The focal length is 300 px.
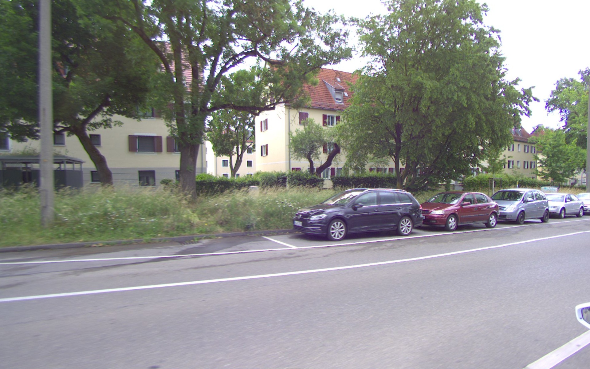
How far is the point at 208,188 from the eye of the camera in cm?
2009

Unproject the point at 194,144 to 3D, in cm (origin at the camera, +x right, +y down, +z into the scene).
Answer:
(-513, -205, 1516)

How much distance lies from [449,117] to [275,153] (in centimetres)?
1939

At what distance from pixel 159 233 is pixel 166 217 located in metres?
2.02

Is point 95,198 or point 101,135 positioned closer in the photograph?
point 95,198

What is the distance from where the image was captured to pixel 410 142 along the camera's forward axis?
58.0 ft

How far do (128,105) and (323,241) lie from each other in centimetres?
1436

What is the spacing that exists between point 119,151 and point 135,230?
19.7 meters

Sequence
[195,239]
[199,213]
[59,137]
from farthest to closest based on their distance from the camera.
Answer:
[59,137]
[199,213]
[195,239]

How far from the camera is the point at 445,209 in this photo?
11.0 m

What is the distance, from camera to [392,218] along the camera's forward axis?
9.64m

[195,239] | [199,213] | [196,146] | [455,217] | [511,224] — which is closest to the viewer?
[195,239]

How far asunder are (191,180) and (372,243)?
401 inches

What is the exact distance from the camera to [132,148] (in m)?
25.1

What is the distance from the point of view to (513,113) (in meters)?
16.4

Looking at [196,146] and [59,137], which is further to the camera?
[59,137]

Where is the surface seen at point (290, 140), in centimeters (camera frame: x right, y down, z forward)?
(-63, -395, 2704)

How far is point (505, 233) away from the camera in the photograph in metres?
10.1

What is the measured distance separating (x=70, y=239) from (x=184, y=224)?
8.84ft

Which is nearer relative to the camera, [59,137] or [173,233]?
[173,233]

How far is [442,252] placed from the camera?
7.06 m

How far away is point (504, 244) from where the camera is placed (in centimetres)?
834

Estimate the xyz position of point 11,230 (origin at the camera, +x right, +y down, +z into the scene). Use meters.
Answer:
(-7.03, 1.04, 7.44)
